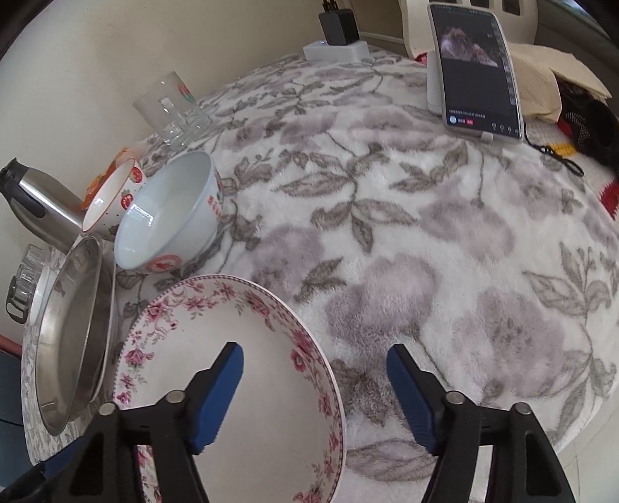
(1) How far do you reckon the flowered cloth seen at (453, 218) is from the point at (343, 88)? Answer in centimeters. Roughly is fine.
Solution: Approximately 23 centimeters.
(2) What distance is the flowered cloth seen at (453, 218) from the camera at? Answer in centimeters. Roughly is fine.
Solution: Approximately 15 centimeters.
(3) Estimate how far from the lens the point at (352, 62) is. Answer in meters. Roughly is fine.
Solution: Approximately 0.32 meters.
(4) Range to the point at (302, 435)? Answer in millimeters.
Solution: Approximately 108 millimeters.
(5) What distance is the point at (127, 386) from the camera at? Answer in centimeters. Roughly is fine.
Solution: Approximately 14 centimeters.
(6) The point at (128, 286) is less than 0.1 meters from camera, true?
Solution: No.
